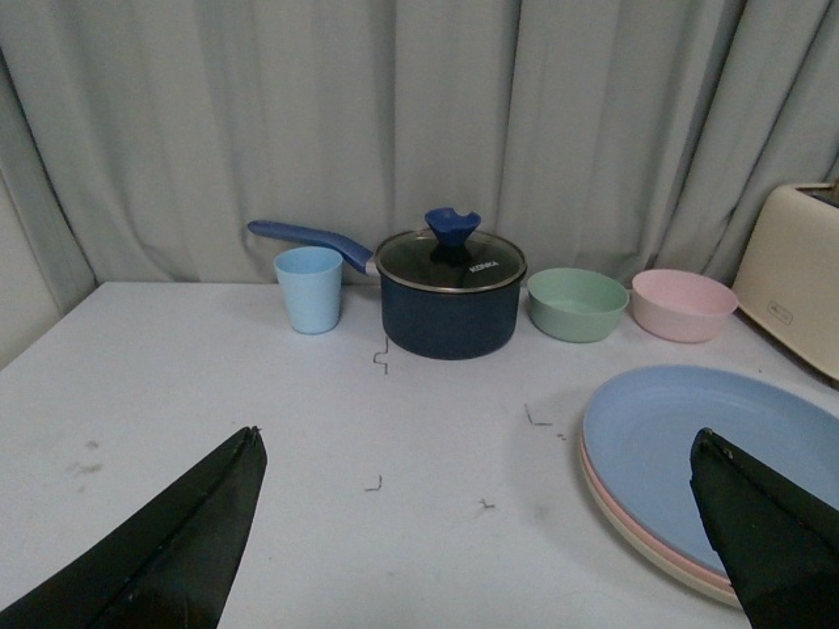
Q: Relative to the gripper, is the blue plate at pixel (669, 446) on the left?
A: no
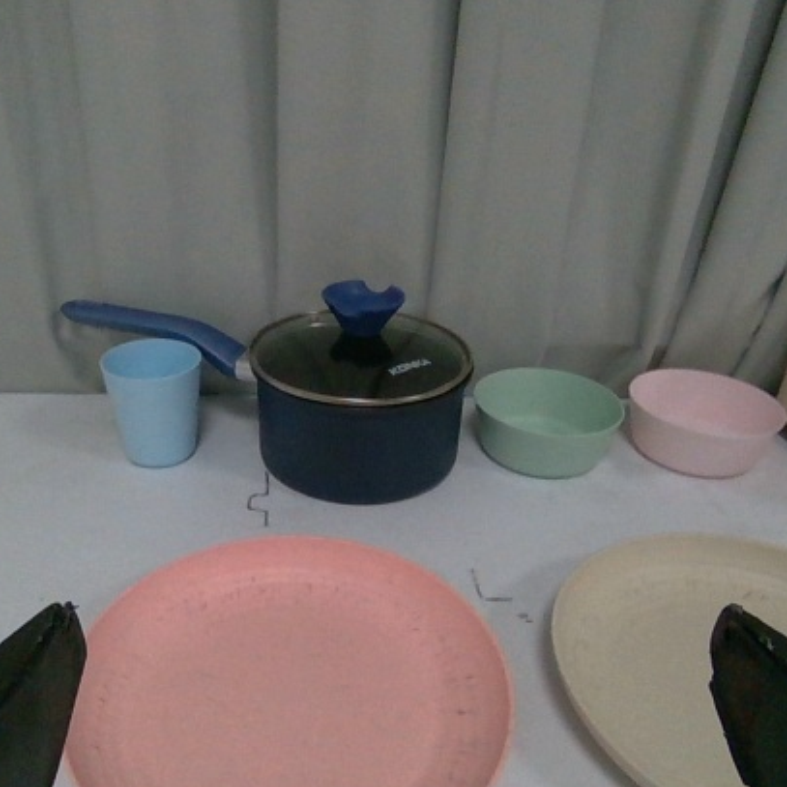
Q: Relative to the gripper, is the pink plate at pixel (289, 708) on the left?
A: yes
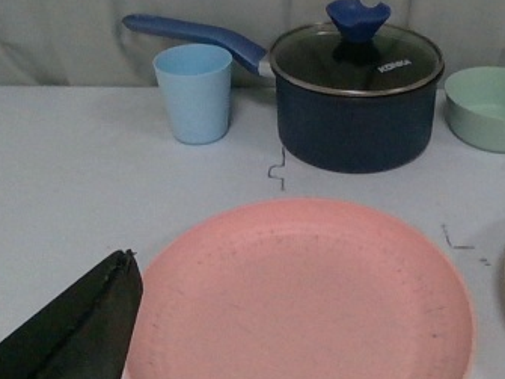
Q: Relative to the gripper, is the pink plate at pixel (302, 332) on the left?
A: yes
